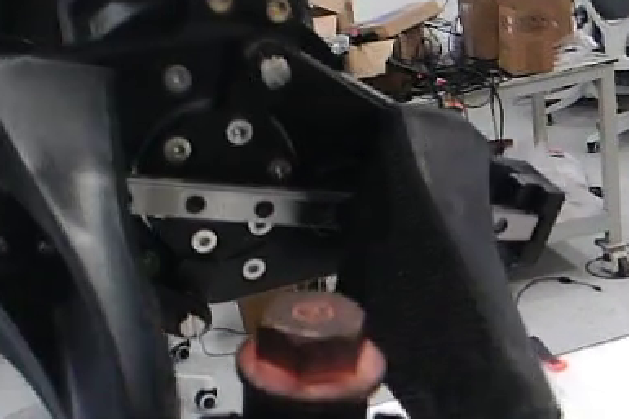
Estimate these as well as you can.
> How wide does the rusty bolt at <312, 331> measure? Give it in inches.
roughly 0.5 inches
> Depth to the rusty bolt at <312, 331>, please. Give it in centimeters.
roughly 9.8 centimeters
